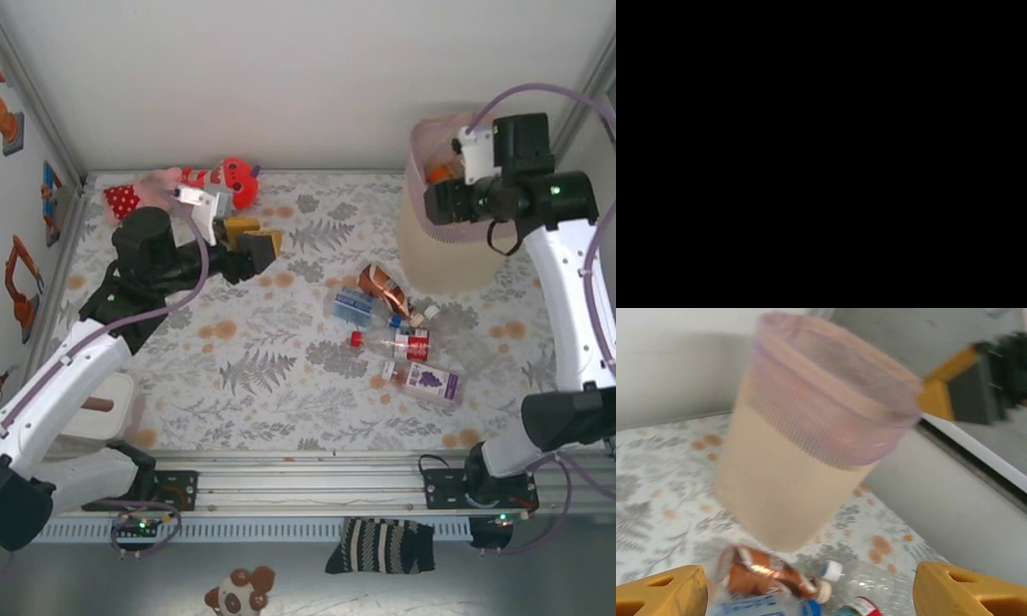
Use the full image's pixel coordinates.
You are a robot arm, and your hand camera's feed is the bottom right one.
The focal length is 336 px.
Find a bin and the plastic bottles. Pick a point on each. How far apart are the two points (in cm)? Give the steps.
Bin: pixel (807, 465), depth ≈ 43.0 cm
Plastic bottles: pixel (791, 609), depth ≈ 43.3 cm
Offset in the image plane ≈ 18.9 cm
Depth offset = 43.3 - 43.0 = 0.3 cm
Distance = √(offset in the image plane² + depth offset²) = √(18.9² + 0.3²) = 18.9 cm
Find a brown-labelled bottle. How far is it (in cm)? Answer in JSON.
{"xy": [760, 573], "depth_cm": 43.0}
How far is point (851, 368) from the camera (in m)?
0.58
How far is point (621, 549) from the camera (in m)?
0.43
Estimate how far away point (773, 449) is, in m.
0.45
